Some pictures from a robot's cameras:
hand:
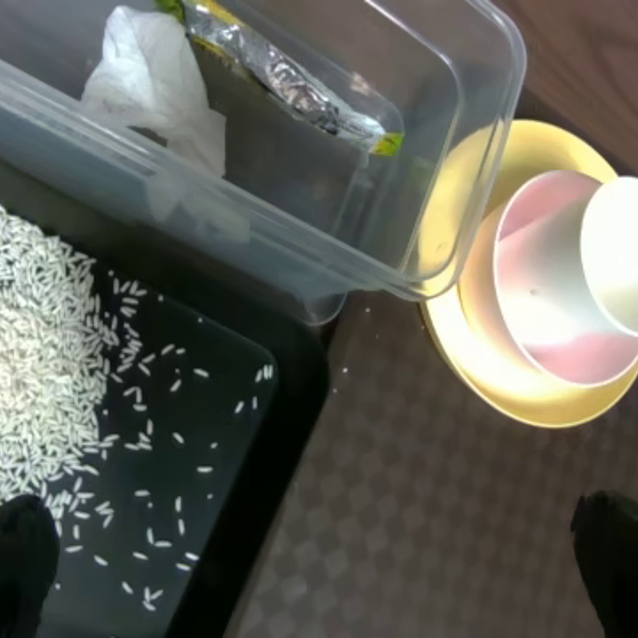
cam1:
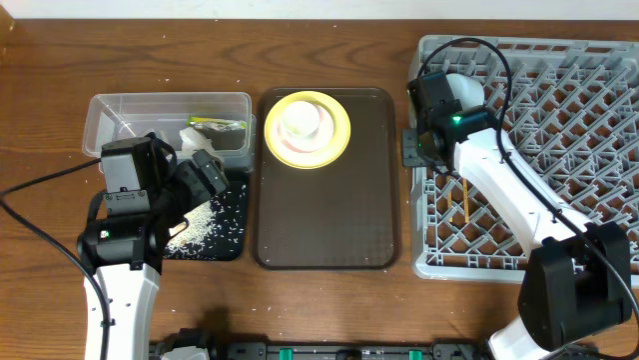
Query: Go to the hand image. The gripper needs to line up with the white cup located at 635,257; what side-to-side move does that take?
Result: Right: 16.1 centimetres
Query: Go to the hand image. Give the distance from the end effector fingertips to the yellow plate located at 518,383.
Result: ~26.7 centimetres
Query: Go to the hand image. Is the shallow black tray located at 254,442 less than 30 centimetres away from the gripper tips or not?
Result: Yes
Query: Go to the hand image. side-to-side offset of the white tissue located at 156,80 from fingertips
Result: Left: 6.8 centimetres
